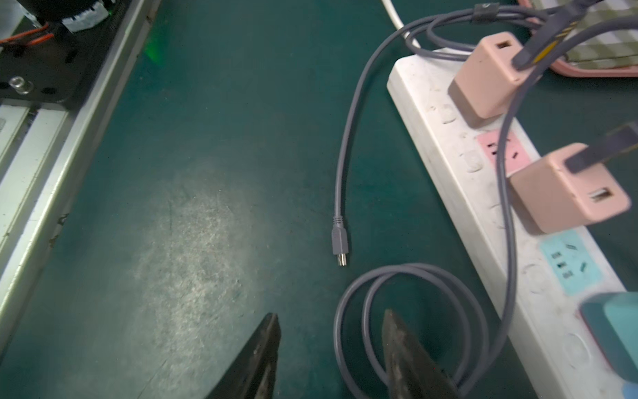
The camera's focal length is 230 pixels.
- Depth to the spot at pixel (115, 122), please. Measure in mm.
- 204 millimeters.
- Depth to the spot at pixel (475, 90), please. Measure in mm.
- 167 millimeters.
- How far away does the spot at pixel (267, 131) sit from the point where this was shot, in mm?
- 208 millimeters.
